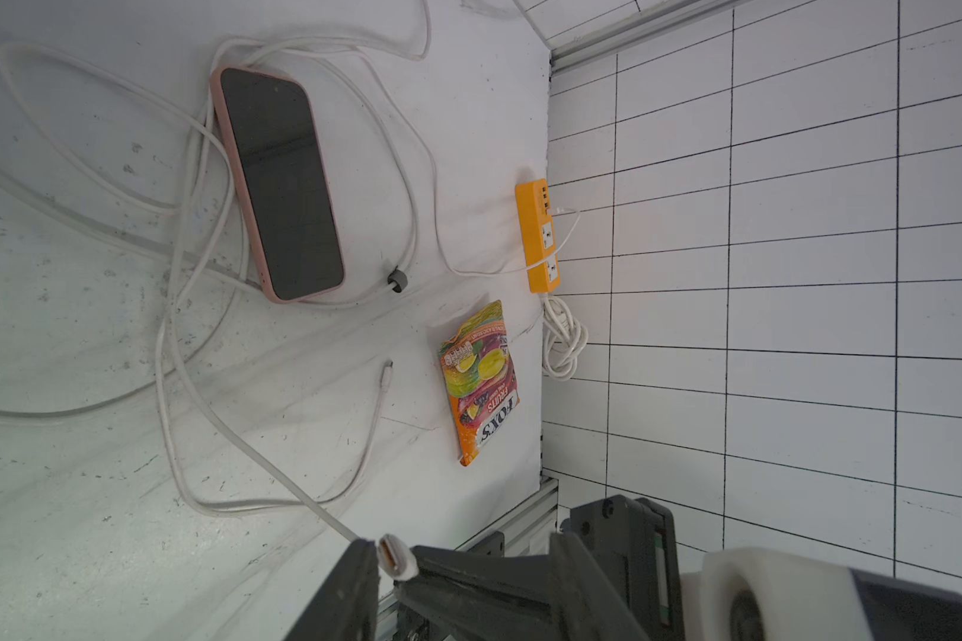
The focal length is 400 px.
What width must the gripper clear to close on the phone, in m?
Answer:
0.068
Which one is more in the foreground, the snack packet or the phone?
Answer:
phone
